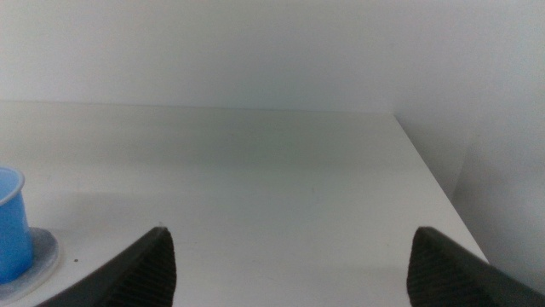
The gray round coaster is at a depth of 33.8 centimeters.
